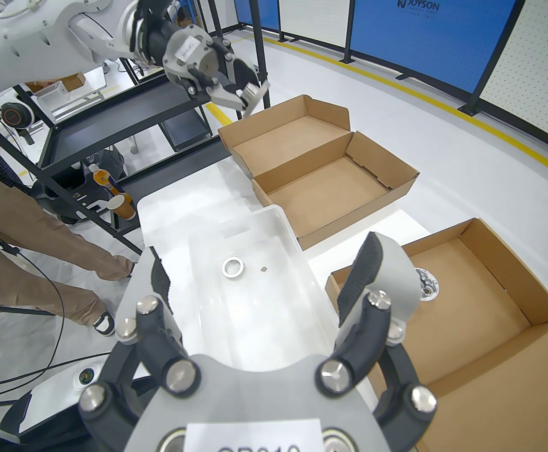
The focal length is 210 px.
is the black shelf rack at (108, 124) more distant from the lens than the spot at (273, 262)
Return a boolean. true
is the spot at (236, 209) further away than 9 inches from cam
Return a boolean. true
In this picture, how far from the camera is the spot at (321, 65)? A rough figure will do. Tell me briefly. Looks like 81 inches.
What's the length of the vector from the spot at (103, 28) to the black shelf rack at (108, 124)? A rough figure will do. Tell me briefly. That's roughly 21 inches.
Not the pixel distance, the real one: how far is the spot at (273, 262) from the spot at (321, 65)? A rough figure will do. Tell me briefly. I'd say 97 inches.
